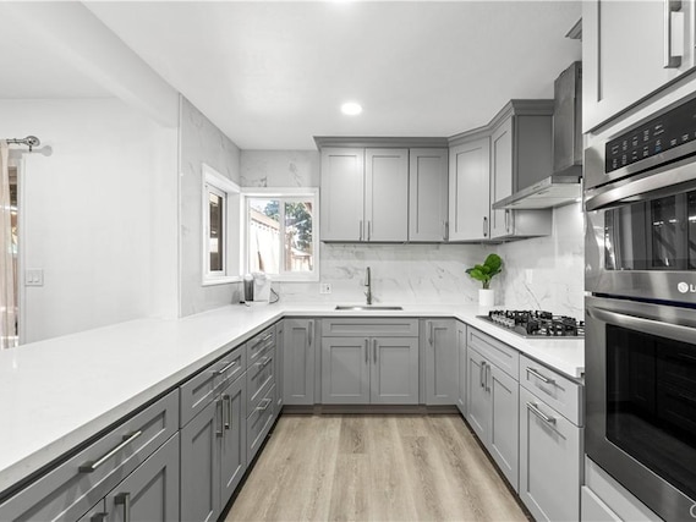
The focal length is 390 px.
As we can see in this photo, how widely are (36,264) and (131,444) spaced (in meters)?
2.28

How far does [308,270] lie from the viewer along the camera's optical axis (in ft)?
13.5

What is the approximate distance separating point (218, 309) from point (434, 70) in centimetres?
241

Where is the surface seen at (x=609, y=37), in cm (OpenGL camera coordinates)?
(78, 67, -114)

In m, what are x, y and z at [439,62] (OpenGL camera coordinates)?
(0.52, 1.11, -2.19)

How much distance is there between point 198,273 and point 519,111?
8.64 feet

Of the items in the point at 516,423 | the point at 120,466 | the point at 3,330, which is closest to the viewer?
the point at 120,466

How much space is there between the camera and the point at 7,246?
2748 mm

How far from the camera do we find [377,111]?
9.62 feet

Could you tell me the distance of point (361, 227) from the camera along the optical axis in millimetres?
3617

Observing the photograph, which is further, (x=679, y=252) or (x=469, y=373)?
(x=469, y=373)

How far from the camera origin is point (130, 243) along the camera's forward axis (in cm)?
275

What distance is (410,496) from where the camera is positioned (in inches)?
83.5

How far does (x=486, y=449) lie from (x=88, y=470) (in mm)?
2336

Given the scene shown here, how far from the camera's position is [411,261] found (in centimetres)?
393

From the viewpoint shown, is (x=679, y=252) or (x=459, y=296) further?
(x=459, y=296)

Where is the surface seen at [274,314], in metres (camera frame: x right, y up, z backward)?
(-0.55, -0.41, -2.99)

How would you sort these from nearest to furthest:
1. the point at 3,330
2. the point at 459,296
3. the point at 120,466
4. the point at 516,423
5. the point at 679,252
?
the point at 679,252 < the point at 120,466 < the point at 516,423 < the point at 3,330 < the point at 459,296

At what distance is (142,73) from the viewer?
7.56ft

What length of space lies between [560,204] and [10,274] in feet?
12.3

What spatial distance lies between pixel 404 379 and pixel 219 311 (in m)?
1.61

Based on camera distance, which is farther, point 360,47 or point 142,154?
point 142,154

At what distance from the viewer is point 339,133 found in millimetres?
3499
